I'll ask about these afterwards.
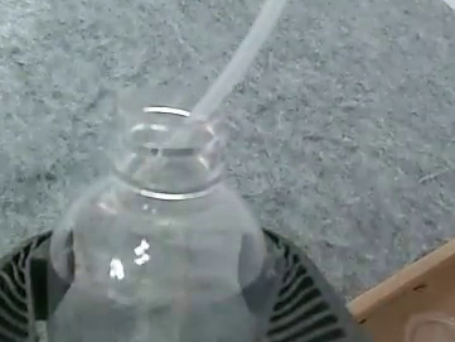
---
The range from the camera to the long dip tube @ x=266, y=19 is 0.383m.
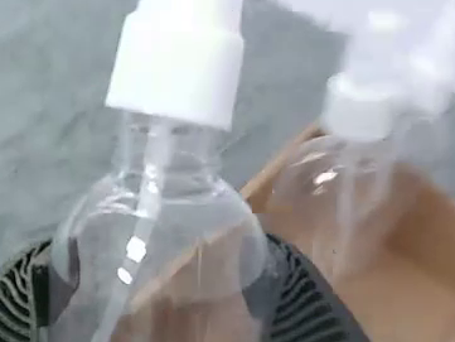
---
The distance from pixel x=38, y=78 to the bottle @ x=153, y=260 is 0.276m.
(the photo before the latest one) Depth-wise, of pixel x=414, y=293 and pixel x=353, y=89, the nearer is pixel x=414, y=293.
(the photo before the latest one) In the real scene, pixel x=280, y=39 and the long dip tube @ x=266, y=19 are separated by 0.019m, point to point.
